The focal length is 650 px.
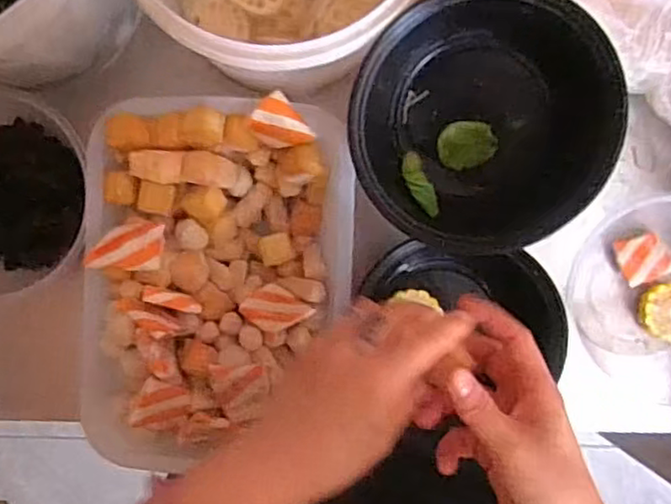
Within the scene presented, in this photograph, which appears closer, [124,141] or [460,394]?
[460,394]

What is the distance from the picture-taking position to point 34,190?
0.554 m

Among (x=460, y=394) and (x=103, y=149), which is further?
(x=103, y=149)

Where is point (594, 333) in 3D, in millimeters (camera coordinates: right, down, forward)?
(233, 73, 598)

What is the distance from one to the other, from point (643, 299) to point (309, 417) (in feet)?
1.184

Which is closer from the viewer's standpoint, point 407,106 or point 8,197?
point 407,106

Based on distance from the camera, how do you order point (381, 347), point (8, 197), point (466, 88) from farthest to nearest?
point (8, 197) → point (466, 88) → point (381, 347)

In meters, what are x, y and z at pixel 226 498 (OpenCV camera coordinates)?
(-0.059, 0.133, 0.350)

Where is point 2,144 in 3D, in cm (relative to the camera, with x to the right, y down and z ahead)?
(-28.7, -9.2, 54.8)

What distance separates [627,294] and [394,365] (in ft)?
1.037

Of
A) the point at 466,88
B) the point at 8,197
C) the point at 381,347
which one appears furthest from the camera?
the point at 8,197

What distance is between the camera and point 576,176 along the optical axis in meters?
0.433

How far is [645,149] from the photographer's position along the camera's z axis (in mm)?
603

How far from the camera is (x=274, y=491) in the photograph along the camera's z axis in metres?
0.356

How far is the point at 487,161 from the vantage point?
0.488m

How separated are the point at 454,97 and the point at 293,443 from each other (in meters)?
0.282

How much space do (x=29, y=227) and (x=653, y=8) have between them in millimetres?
512

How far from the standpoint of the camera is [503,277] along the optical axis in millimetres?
545

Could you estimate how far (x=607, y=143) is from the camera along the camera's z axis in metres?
0.416

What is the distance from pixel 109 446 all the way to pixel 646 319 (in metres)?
0.467

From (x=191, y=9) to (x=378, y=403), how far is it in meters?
0.358

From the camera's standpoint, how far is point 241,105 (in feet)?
1.724

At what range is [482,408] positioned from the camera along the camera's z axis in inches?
15.50
